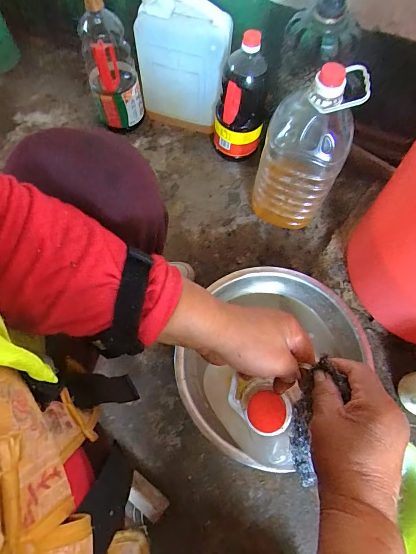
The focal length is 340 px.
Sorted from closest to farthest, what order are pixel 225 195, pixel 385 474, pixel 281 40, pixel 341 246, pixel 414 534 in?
pixel 385 474
pixel 414 534
pixel 281 40
pixel 341 246
pixel 225 195

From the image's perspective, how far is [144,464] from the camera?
1.957 feet

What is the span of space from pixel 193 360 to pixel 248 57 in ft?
1.976

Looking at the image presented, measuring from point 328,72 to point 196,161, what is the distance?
0.426m

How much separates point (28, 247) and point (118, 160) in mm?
114

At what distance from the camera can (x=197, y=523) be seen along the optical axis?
56.3cm

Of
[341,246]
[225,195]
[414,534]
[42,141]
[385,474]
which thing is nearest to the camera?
[385,474]

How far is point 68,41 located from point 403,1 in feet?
3.045

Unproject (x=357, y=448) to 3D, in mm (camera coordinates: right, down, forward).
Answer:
(106, 122, 242)

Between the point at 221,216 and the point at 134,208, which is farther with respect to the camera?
the point at 221,216

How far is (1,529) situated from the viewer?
11.9cm

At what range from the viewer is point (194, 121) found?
904 mm

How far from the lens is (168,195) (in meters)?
0.836

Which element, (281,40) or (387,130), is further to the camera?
(387,130)

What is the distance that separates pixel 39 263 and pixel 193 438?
49.8 cm

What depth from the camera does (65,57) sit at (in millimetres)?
1062

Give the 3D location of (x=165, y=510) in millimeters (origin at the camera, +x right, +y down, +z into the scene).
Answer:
(-72, 390, 568)

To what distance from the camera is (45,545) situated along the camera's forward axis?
0.429ft

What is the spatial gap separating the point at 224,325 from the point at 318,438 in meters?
0.114

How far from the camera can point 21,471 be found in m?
0.131

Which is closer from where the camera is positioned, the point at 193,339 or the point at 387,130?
the point at 193,339

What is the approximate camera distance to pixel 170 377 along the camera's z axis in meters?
0.655

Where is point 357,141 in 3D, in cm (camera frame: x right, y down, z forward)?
(40.0, -36.5, 91.2)
